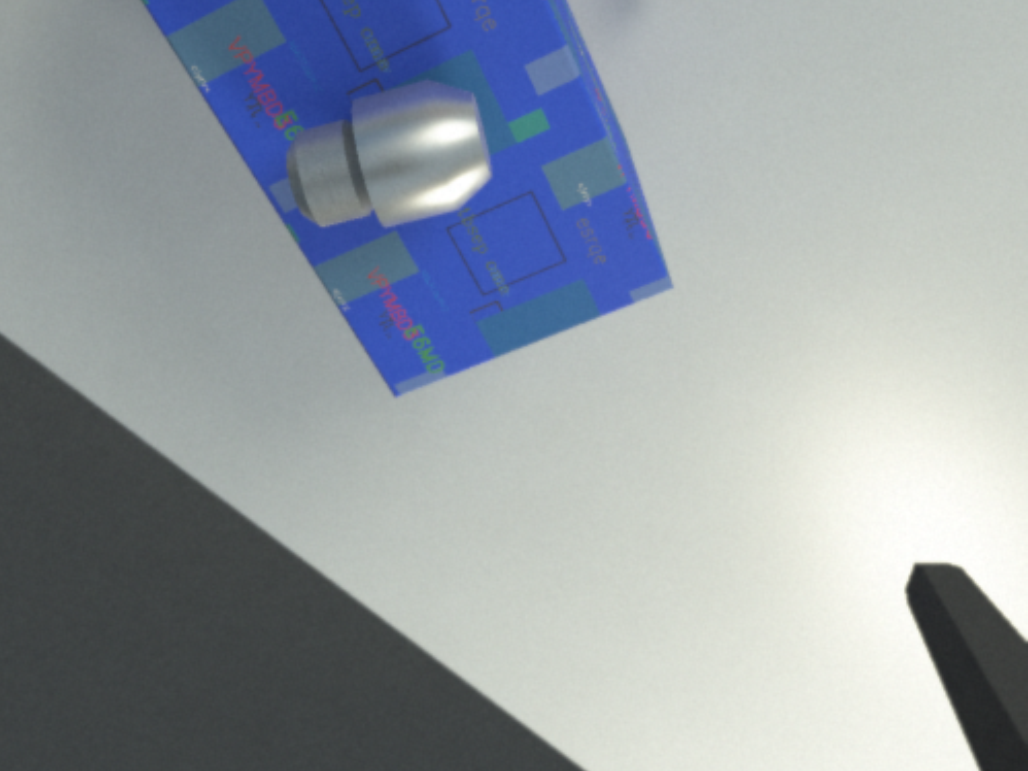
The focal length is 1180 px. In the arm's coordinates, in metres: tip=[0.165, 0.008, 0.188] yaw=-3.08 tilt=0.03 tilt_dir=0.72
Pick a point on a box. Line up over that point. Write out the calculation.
Box: pixel (388, 19)
Spot straight below the gripper: (400, 14)
Offset right in the picture ≈ -0.002 m
Offset up in the picture ≈ -0.001 m
Picture right, in the arm's axes = (cos(yaw), sin(yaw)) = (cos(-3.08), sin(-3.08)) = (-0.998, -0.062)
Picture up, in the arm's axes = (-sin(yaw), cos(yaw)) = (0.062, -0.998)
Move = offset right · picture right + offset up · picture up = -0.002 · (-0.998, -0.062) + (-0.001) · (0.062, -0.998) = (0.002, 0.001) m
New position = tip + move = (0.165, 0.008) + (0.002, 0.001) = (0.167, 0.009) m
Length of the move = √(0.002² + 0.001²) = 0.002 m
Lined up before moving (within 0.02 m)? 0.002 < 0.02, so yes
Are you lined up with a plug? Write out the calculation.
Plug: pixel (392, 157)
Spot straight below the gripper: (400, 14)
Offset right in the picture ≈ -0.001 m
Offset up in the picture ≈ -0.016 m
Picture right, in the arm's axes = (cos(yaw), sin(yaw)) = (cos(-3.08), sin(-3.08)) = (-0.998, -0.062)
Picture up, in the arm's axes = (-sin(yaw), cos(yaw)) = (0.062, -0.998)
Move = offset right · picture right + offset up · picture up = -0.001 · (-0.998, -0.062) + (-0.016) · (0.062, -0.998) = (0.000, 0.016) m
New position = tip + move = (0.165, 0.008) + (0.000, 0.016) = (0.165, 0.024) m
Length of the move = √(0.000² + 0.016²) = 0.016 m
Lined up (within 0.02 m)? 0.016 < 0.02, so yes
